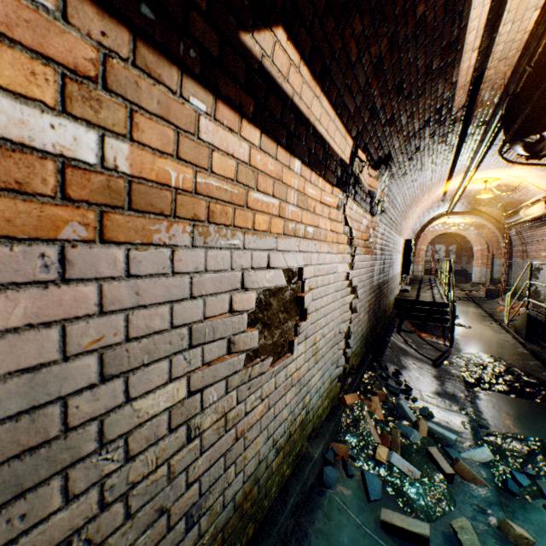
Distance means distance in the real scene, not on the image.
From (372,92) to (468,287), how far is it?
73.5 ft

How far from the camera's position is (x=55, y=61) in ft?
1.88

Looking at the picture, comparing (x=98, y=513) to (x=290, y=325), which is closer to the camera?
(x=98, y=513)

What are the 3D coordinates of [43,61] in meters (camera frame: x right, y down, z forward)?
(-0.47, -0.43, 0.56)

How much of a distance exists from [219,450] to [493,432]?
4097 mm

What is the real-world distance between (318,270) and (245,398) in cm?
114

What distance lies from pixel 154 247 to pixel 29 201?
315mm

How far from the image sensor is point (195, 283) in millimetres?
1000

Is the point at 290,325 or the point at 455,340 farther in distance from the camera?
the point at 455,340

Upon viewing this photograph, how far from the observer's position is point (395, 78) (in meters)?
2.48

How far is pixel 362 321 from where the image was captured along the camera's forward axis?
3.99 meters

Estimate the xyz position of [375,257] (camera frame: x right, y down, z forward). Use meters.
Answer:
(1.73, -0.27, 4.60)

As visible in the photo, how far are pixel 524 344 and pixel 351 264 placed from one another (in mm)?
7105

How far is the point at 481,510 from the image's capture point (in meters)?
2.32

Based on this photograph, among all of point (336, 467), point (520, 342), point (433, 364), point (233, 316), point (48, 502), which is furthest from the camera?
point (520, 342)

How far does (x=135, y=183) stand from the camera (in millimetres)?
757

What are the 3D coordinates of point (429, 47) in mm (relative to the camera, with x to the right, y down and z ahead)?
(1445, -2083, 2520)

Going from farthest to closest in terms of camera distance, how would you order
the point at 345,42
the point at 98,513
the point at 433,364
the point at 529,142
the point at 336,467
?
the point at 433,364 → the point at 529,142 → the point at 336,467 → the point at 345,42 → the point at 98,513

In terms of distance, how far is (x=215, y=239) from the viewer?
1.07 metres

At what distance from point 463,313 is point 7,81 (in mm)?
13795

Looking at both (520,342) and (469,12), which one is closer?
(469,12)

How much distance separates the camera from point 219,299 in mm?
1126

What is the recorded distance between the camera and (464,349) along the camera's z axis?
6.84 m
